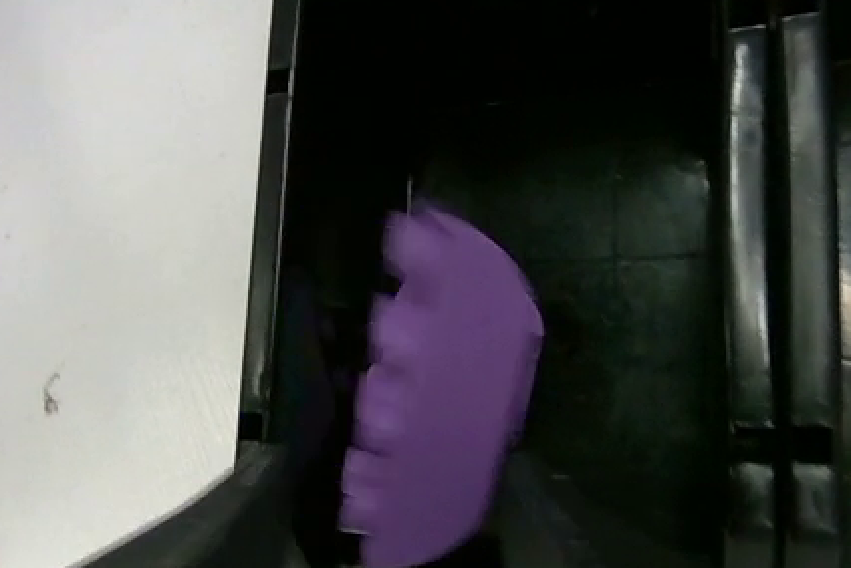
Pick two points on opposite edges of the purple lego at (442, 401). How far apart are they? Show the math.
True size ≈ 6.4 cm
Opposite edges: (413, 564), (474, 230)
Size in pixels = √((474 - 413)² + (564 - 230)²) = 340 px
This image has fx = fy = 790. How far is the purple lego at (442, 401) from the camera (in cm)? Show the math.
Distance = focal length × true size / size in pixels = 790 × 6.4 / 340 = 14.9 cm
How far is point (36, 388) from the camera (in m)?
0.326
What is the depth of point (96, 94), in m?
0.345
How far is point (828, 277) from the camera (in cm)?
14.6
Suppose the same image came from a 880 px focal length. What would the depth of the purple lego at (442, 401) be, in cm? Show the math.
Distance = focal length × true size / size in pixels = 880 × 6.4 / 340 = 16.6 cm
